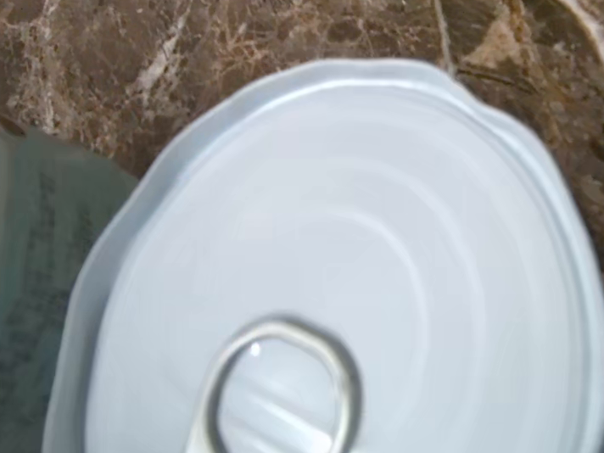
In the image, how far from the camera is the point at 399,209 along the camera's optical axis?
78 millimetres

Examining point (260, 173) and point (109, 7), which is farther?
point (109, 7)

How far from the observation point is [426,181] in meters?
0.08

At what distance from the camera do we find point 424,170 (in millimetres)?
77

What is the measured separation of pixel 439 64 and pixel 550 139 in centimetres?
3.7

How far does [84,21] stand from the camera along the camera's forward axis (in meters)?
0.22

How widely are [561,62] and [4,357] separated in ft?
0.42

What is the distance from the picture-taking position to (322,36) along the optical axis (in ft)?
0.56

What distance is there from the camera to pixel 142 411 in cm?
8.8

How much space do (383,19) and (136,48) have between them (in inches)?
3.55

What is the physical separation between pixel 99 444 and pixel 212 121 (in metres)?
0.04

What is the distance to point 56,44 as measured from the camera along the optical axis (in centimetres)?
22.6

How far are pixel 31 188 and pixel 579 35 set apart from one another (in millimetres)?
124

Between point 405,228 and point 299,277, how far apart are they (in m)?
0.02

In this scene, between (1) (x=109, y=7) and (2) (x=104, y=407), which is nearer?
(2) (x=104, y=407)

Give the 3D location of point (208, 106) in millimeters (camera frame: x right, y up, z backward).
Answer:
(-27, 35, -182)

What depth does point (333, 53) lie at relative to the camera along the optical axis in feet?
0.54

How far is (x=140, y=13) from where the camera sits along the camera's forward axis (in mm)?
211

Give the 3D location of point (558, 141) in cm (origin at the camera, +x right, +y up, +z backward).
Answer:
(6.1, 1.8, -12.6)

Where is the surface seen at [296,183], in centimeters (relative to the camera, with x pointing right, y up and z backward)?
(0.0, 0.6, -8.7)
